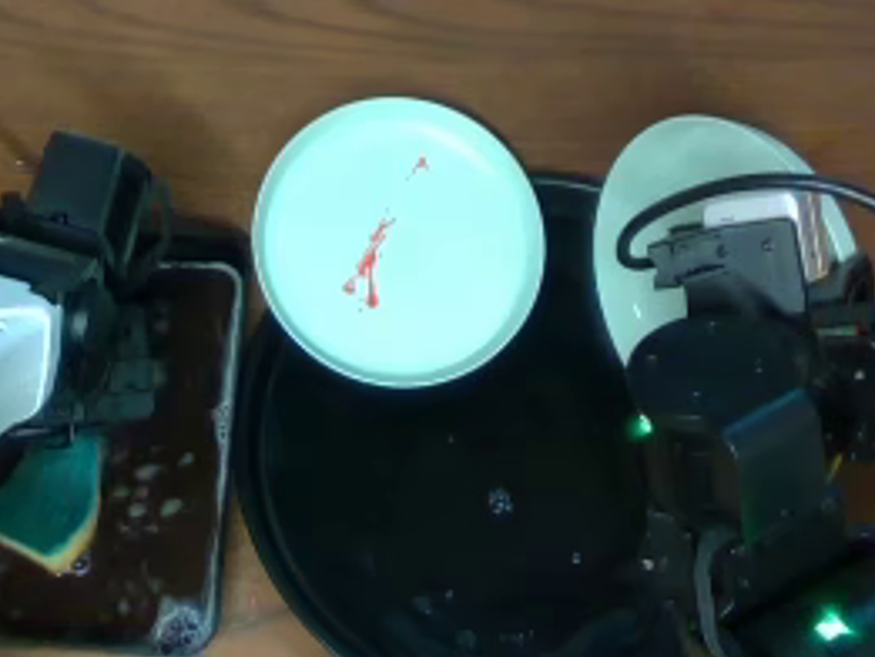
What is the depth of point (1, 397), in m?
0.617
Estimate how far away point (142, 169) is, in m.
0.764
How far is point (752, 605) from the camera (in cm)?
58.5
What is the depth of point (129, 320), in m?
0.851
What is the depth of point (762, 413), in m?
0.540
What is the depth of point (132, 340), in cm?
85.0
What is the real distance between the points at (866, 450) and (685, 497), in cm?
13.5
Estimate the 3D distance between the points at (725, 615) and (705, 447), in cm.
7.1
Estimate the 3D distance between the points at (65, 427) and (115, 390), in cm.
3.5
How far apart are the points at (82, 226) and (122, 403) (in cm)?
14.3
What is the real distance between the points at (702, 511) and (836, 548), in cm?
5.6
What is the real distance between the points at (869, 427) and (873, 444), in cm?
1.0
